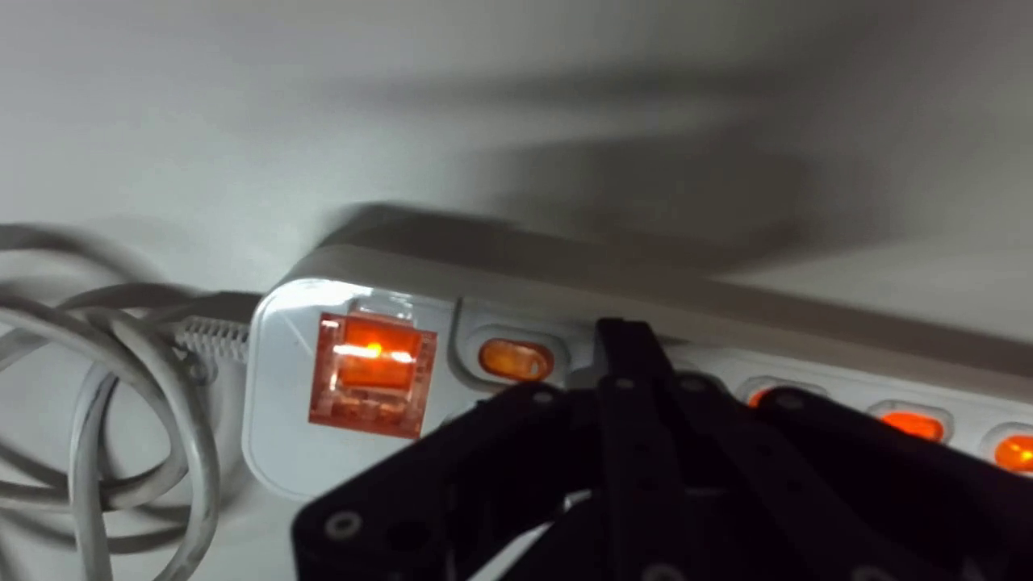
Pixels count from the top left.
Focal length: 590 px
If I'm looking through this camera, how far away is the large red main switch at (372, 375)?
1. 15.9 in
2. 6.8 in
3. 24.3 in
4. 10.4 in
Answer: 2
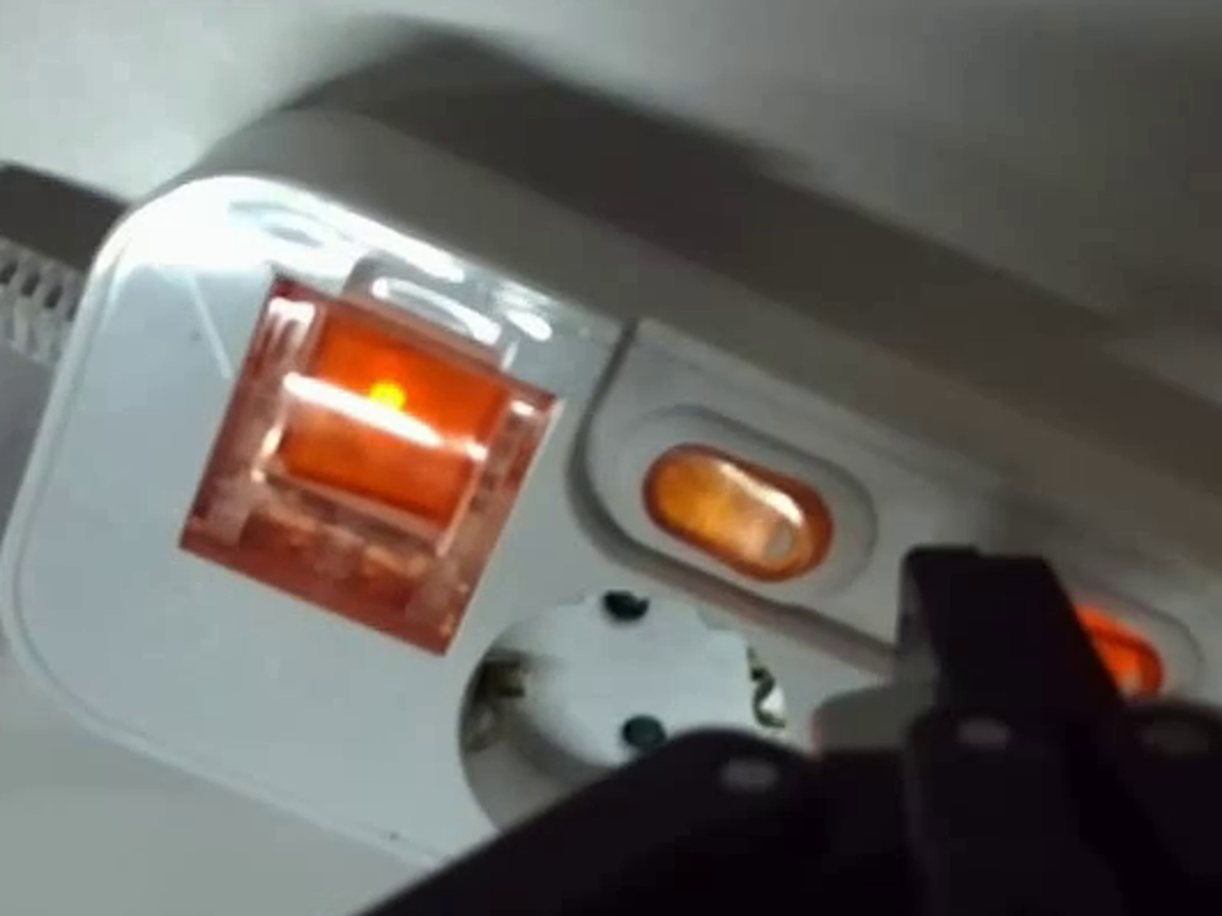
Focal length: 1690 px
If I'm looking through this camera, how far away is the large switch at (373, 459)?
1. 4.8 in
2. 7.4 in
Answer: 2
